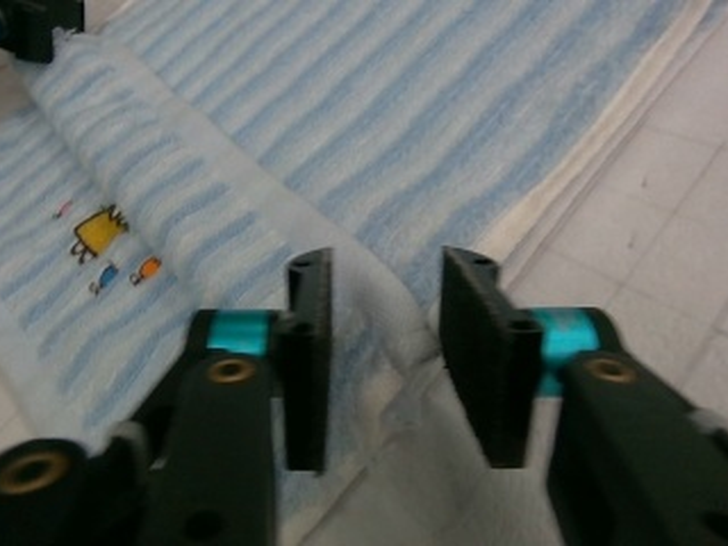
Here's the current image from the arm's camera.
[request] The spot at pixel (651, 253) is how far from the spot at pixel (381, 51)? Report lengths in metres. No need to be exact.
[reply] 0.12 m.
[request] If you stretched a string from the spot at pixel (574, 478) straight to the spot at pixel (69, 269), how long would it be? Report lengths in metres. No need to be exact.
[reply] 0.18 m.
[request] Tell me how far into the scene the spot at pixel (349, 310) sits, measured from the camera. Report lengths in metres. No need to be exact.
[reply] 0.12 m.
